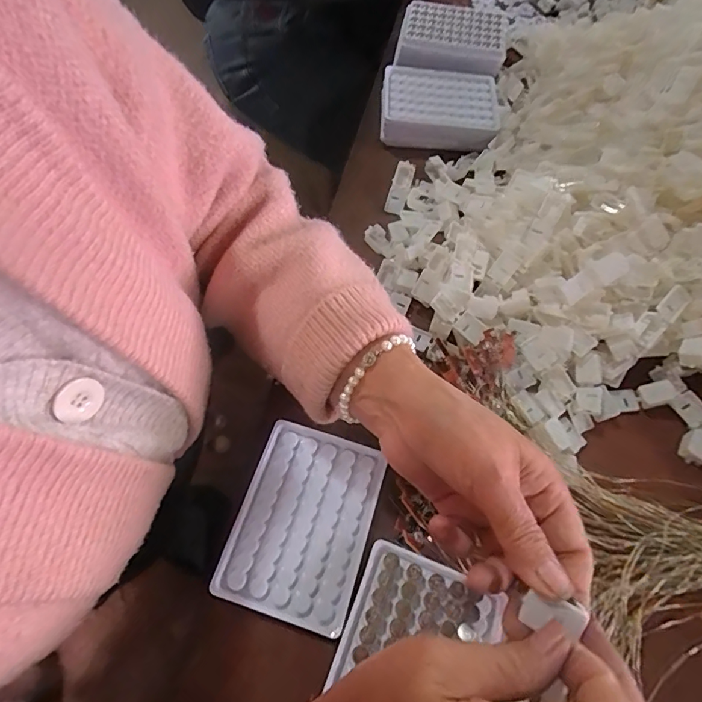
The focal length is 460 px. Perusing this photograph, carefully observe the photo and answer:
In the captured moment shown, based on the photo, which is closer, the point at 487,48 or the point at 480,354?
the point at 480,354

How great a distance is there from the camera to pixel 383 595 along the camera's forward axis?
30.2 cm

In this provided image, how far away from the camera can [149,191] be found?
25.5 centimetres

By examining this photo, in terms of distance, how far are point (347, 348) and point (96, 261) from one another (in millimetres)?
141

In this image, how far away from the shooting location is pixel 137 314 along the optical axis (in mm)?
249

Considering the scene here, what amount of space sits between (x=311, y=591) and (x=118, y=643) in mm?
142

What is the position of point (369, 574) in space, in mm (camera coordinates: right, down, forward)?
(13, 154, 317)

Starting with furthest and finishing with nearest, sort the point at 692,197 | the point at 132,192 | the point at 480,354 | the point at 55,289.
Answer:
the point at 692,197 > the point at 480,354 > the point at 132,192 > the point at 55,289

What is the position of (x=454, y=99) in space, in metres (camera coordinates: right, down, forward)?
(0.122, -0.297, 0.543)

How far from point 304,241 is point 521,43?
1.778ft

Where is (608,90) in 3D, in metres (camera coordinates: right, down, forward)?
(0.287, -0.290, 0.512)

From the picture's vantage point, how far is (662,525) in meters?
0.335

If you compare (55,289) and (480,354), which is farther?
(480,354)

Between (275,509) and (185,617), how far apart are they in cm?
9.7

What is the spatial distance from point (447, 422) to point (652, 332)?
0.836 feet

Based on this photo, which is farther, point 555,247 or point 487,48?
point 487,48

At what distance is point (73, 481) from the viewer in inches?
8.79

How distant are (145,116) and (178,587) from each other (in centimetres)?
31.8

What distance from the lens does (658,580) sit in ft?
1.071

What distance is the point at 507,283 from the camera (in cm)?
42.1

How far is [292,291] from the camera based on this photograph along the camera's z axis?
309 mm

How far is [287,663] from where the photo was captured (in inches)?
12.11

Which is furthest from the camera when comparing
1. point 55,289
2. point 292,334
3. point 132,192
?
point 292,334
